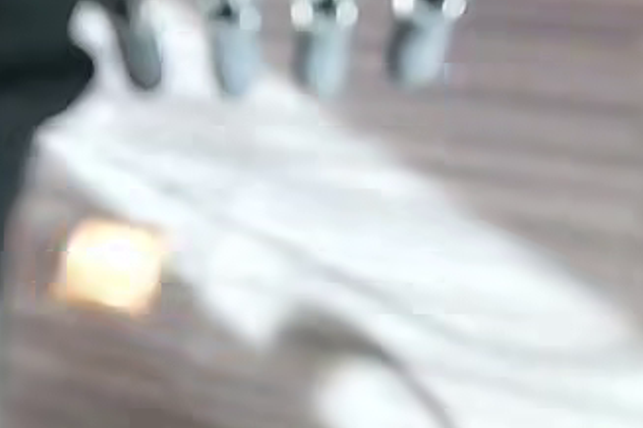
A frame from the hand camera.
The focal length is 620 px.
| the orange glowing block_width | 3.8 inches |
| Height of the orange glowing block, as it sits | 1.0 inches |
